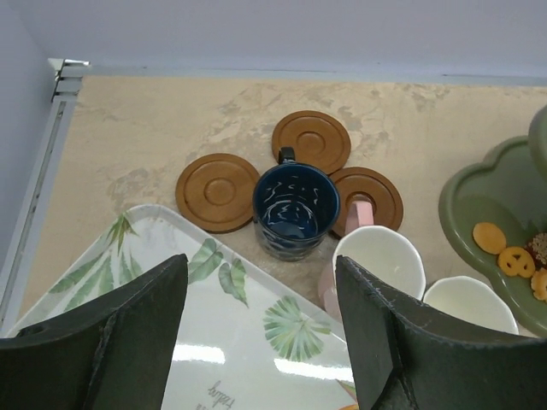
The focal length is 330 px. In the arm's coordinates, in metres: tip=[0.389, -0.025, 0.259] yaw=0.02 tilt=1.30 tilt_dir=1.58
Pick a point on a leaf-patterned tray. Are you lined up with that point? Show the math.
Leaf-patterned tray: pixel (257, 346)
Going straight down, the gripper lands at: (258, 327)
Offset right in the image ≈ -0.001 m
Offset up in the image ≈ -0.019 m
Image right, in the arm's axes = (cos(yaw), sin(yaw)) = (cos(0.02), sin(0.02)) = (1.000, 0.020)
Image up, in the arm's axes = (-sin(yaw), cos(yaw)) = (-0.020, 1.000)
Move = offset right · image right + offset up · image up = -0.001 · (1.000, 0.020) + (-0.019) · (-0.020, 1.000) = (-0.001, -0.019) m
Target = tip + move = (0.389, -0.025) + (-0.001, -0.019) = (0.388, -0.044) m
Length of the move = √((-0.001)² + (-0.019)²) = 0.019 m
Lined up (within 0.02 m)? 0.019 < 0.02, so yes
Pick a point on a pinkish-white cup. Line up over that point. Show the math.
Pinkish-white cup: pixel (380, 249)
Going straight down, the gripper lands at: (258, 327)
Offset right in the image ≈ 0.112 m
Offset up in the image ≈ 0.059 m
Image right, in the arm's axes = (cos(yaw), sin(yaw)) = (cos(0.02), sin(0.02)) = (1.000, 0.020)
Image up, in the arm's axes = (-sin(yaw), cos(yaw)) = (-0.020, 1.000)
Move = offset right · image right + offset up · image up = 0.112 · (1.000, 0.020) + 0.059 · (-0.020, 1.000) = (0.111, 0.061) m
Target = tip + move = (0.389, -0.025) + (0.111, 0.061) = (0.500, 0.036) m
Length of the move = √(0.111² + 0.061²) = 0.127 m
Lined up before the move (within 0.02 m)? 0.127 ≥ 0.02, so no
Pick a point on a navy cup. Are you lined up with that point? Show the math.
Navy cup: pixel (295, 198)
Going straight down, the gripper lands at: (258, 327)
Offset right in the image ≈ 0.039 m
Offset up in the image ≈ 0.137 m
Image right, in the arm's axes = (cos(yaw), sin(yaw)) = (cos(0.02), sin(0.02)) = (1.000, 0.020)
Image up, in the arm's axes = (-sin(yaw), cos(yaw)) = (-0.020, 1.000)
Move = offset right · image right + offset up · image up = 0.039 · (1.000, 0.020) + 0.137 · (-0.020, 1.000) = (0.036, 0.138) m
Target = tip + move = (0.389, -0.025) + (0.036, 0.138) = (0.425, 0.113) m
Length of the move = √(0.036² + 0.138²) = 0.143 m
Lined up (within 0.02 m)? 0.143 ≥ 0.02, so no
